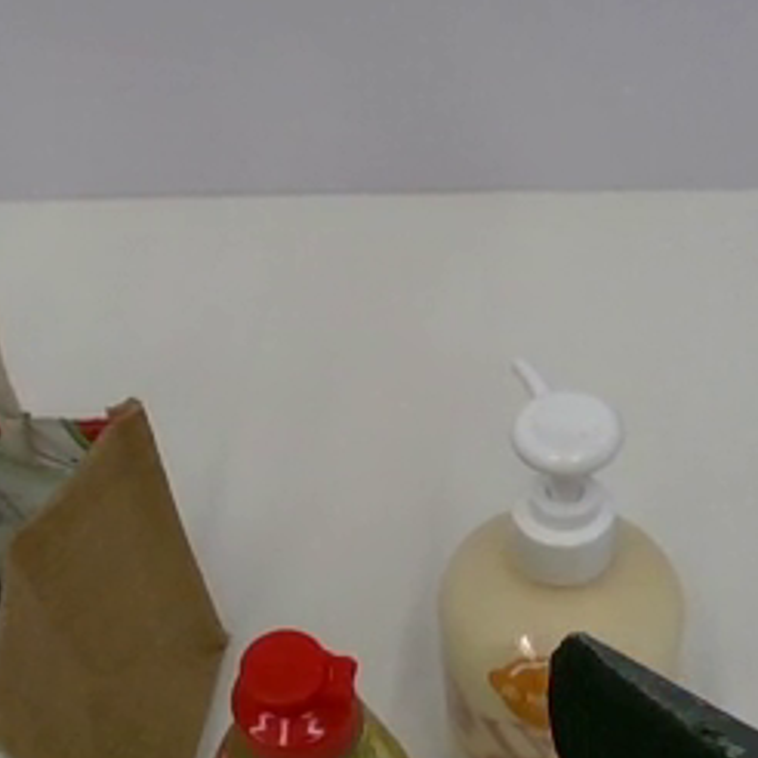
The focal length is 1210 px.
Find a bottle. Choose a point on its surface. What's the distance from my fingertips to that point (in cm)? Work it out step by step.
Where the fingertips would meet: pixel (173, 652), depth ≈ 14.9 cm
Bottle: pixel (556, 568), depth ≈ 36.1 cm
Ahead = object depth - fingertip depth = 36.1 - 14.9 = 21.2 cm
Right of the fingertips ≈ 10.9 cm
Down from the fingertips ≈ 0.4 cm
Distance = sqrt(ahead^2 + right^2 + down^2) = sqrt(21.2^2 + 10.9^2 + 0.4^2) = 23.8 cm
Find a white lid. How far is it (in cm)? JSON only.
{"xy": [562, 432], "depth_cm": 33.3}
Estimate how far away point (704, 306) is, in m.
0.622
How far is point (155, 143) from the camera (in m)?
0.750
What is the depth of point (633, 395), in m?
0.589
